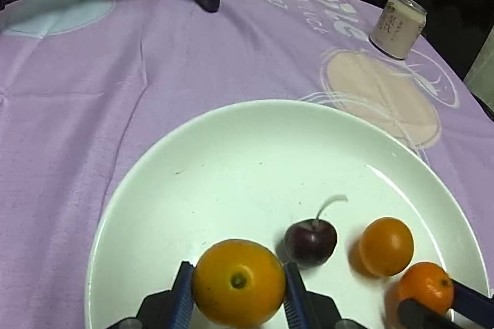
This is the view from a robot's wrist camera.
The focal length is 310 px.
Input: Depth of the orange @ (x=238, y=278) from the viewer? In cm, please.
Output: 9.8 cm.
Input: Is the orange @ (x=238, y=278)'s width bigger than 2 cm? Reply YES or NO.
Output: YES.
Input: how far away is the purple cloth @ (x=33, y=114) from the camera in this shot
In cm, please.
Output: 20.0 cm.
